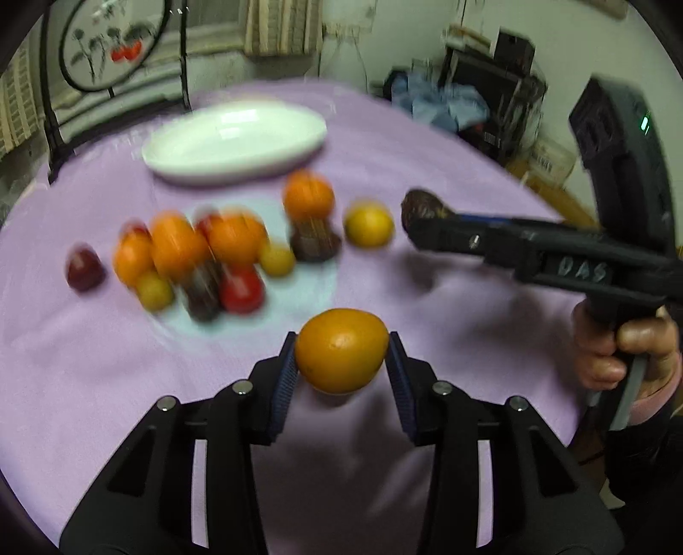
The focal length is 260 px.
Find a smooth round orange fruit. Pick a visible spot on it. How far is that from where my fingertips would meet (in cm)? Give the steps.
Where the fingertips would meet: pixel (340, 339), depth ≈ 13.1 cm
Smooth round orange fruit: pixel (342, 350), depth ≈ 9.4 cm
Ahead = object depth - fingertip depth = 9.4 - 13.1 = -3.7 cm
Right of the fingertips ≈ 0.1 cm
Down from the fingertips ≈ -0.5 cm
Total distance = sqrt(ahead^2 + right^2 + down^2) = sqrt((-3.7)^2 + 0.1^2 + (-0.5)^2) = 3.7 cm
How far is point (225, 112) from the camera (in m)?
0.36
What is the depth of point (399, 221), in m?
0.24
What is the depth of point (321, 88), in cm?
55.5
